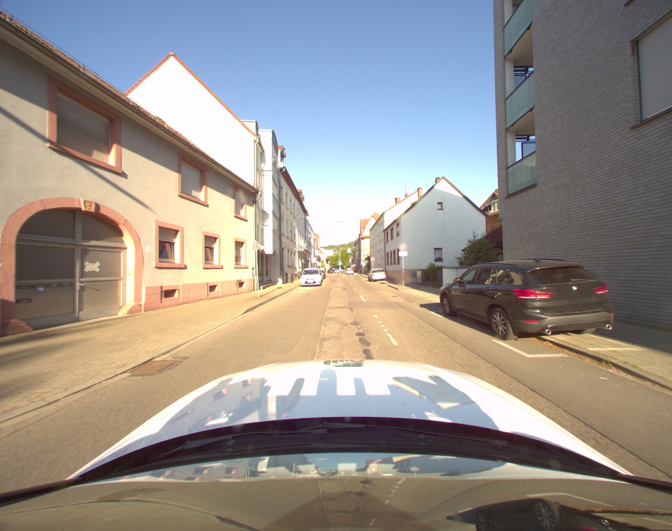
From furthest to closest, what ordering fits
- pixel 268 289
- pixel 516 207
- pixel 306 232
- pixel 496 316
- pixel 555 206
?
pixel 306 232
pixel 268 289
pixel 516 207
pixel 555 206
pixel 496 316

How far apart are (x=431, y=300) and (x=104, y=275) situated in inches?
494

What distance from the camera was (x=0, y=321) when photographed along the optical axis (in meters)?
5.49

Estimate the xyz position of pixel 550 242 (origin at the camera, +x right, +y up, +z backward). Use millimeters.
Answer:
(6704, 685, -8046)

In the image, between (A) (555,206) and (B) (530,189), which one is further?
(B) (530,189)

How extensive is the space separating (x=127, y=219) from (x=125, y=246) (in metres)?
0.90

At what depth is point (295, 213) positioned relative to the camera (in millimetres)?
34205

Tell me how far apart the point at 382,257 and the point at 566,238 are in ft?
109

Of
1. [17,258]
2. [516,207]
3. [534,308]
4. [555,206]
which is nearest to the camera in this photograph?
[534,308]

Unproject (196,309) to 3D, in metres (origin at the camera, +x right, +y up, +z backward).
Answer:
(-5.21, -1.61, -9.10)

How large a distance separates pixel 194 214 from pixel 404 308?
10066 mm

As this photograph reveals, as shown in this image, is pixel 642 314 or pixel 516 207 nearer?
pixel 642 314

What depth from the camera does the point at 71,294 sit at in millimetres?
7099

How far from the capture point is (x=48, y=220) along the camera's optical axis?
663 cm

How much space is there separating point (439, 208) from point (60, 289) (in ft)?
95.5

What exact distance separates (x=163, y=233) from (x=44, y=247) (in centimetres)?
360

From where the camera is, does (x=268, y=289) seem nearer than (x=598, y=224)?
No

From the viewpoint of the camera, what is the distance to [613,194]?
20.4 ft

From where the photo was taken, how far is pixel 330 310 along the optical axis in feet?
28.7

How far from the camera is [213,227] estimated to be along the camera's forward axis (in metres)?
12.8

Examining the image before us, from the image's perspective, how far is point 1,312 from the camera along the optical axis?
18.1 ft

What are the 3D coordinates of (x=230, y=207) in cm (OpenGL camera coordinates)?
(-625, 319, -1426)

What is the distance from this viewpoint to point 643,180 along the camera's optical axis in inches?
221
